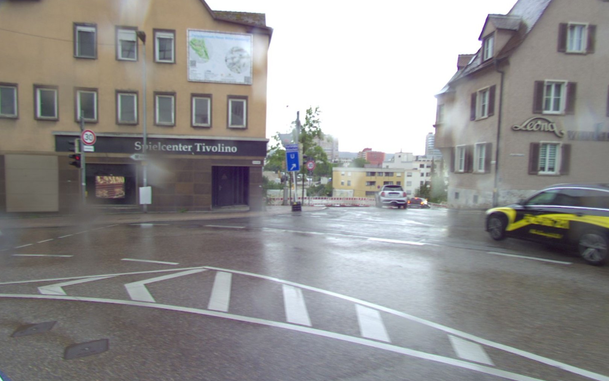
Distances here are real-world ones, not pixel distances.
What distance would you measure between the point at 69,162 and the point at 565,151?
83.9ft

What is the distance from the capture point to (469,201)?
23813 mm

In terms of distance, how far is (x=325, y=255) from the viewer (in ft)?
26.6

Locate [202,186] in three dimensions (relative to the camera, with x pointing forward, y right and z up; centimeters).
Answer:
(1909, -519, 19)

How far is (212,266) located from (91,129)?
28.3 feet

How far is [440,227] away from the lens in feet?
40.4

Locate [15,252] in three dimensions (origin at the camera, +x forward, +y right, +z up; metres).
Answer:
(9.35, -7.27, -1.51)

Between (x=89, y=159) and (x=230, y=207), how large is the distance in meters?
7.35

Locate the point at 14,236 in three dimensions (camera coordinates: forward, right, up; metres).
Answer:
(9.76, -7.60, -1.17)

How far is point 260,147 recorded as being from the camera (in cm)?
1928

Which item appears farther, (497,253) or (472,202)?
(472,202)

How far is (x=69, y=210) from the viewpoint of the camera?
18.1 meters

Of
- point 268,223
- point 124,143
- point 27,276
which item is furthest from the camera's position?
point 124,143

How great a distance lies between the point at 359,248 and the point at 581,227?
4.29 meters

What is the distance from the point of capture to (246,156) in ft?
62.9

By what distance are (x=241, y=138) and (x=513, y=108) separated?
1446 centimetres

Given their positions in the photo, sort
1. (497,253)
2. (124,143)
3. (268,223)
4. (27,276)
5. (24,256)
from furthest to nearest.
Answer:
(124,143), (268,223), (24,256), (497,253), (27,276)

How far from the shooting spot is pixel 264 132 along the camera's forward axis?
19.4 metres

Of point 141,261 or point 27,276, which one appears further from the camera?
point 141,261

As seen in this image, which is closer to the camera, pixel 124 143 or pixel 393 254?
pixel 393 254

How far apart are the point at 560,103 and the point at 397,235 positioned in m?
16.2

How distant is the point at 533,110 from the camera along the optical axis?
2034 centimetres

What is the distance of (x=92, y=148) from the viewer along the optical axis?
49.9 feet
